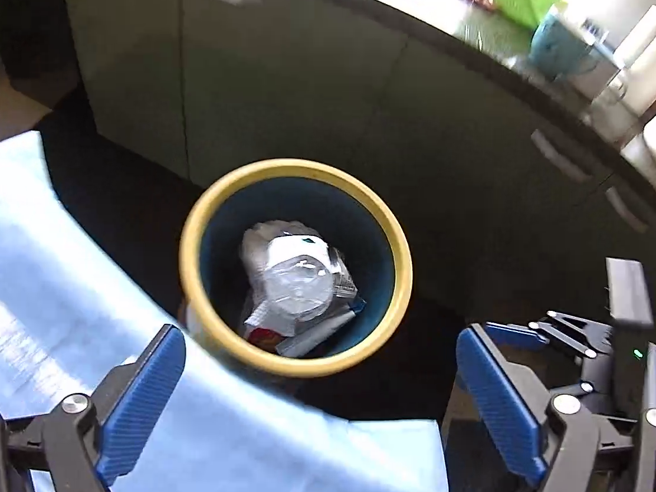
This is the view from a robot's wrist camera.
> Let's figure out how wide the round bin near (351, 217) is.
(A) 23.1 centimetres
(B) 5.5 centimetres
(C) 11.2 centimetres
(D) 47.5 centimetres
(A) 23.1 centimetres
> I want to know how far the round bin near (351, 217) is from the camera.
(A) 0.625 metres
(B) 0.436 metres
(B) 0.436 metres
